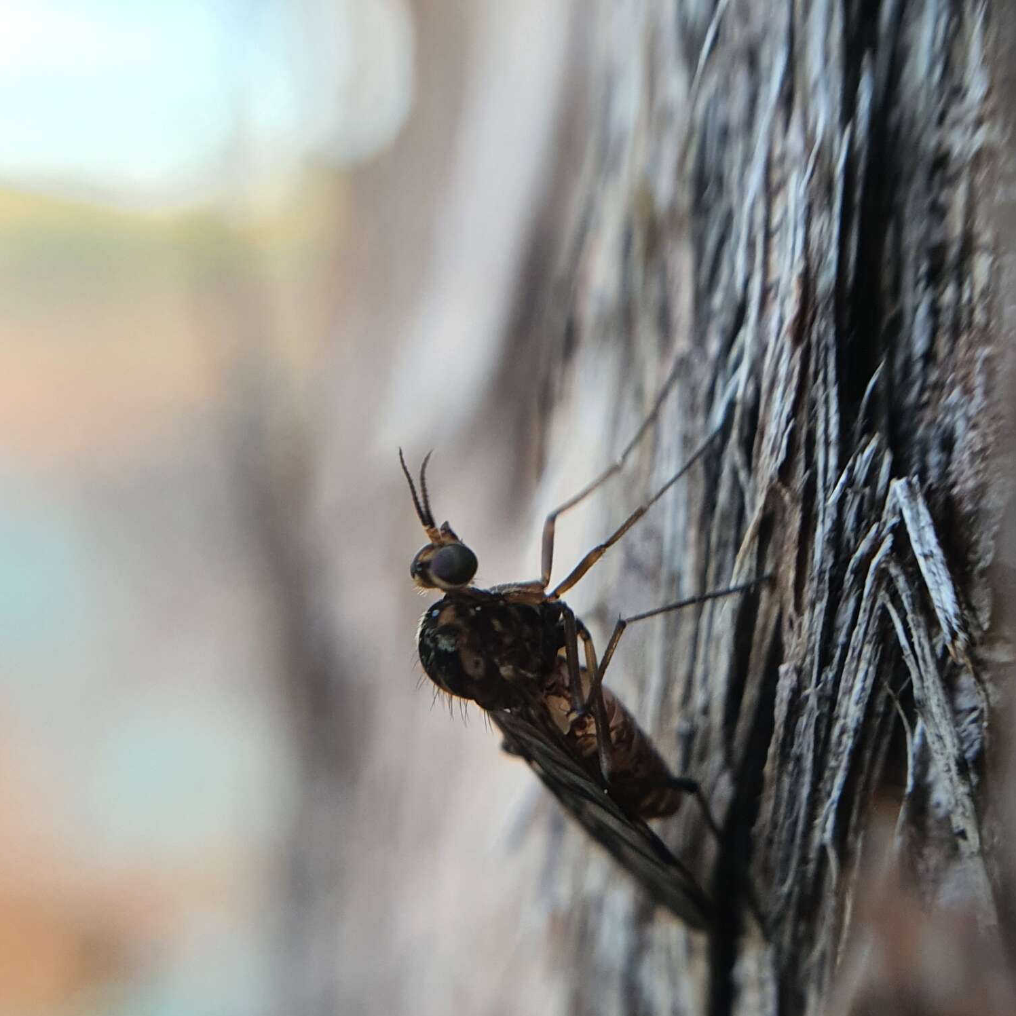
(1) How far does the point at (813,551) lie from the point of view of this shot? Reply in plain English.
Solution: The point at (813,551) has a depth from the camera of 2.6 cm.
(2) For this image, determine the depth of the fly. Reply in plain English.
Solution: The distance from the camera to the fly comes out to 3.4 cm.
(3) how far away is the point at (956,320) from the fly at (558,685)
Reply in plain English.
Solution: Going straight from the fly at (558,685) to the point at (956,320) covers 1.2 cm.
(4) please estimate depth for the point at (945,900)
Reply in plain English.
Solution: From the lens, the point at (945,900) is about 2.5 cm away.
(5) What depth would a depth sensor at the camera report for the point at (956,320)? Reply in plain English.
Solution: The point at (956,320) sits 2.4 cm from the camera.
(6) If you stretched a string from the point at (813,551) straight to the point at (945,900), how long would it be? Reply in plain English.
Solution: Going straight from the point at (813,551) to the point at (945,900) covers 0.5 cm.
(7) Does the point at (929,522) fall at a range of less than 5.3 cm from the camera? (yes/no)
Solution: Yes
